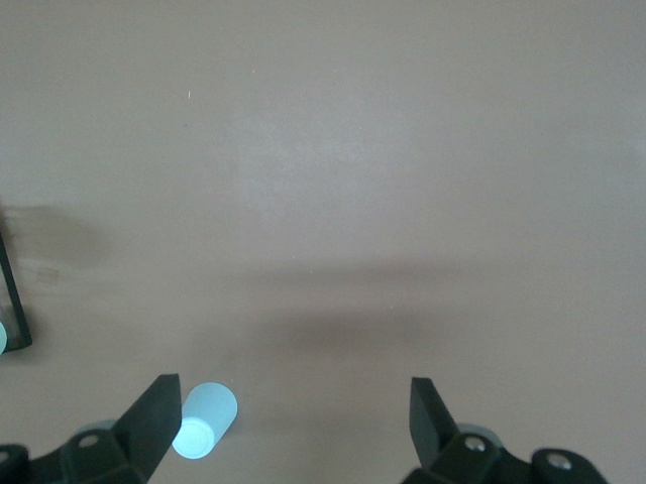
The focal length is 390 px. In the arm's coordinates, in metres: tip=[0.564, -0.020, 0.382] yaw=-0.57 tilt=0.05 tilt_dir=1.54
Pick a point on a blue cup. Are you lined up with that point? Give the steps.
Blue cup: pixel (209, 410)
Going straight down, the gripper lands at: (321, 264)
Offset right in the image: about -0.151 m
Offset up in the image: about -0.186 m
Image right, in the arm's axes = (cos(yaw), sin(yaw)) = (cos(-0.57), sin(-0.57)) = (0.842, -0.540)
Image up, in the arm's axes = (-sin(yaw), cos(yaw)) = (0.540, 0.842)
Move = offset right * image right + offset up * image up = -0.151 * (0.842, -0.540) + (-0.186) * (0.540, 0.842) = (-0.228, -0.075) m
Target = tip + move = (0.564, -0.020) + (-0.228, -0.075) = (0.336, -0.095) m
Length of the move = sqrt((-0.228)^2 + (-0.075)^2) = 0.240 m
Lined up (within 0.02 m)? 0.240 >= 0.02, so no
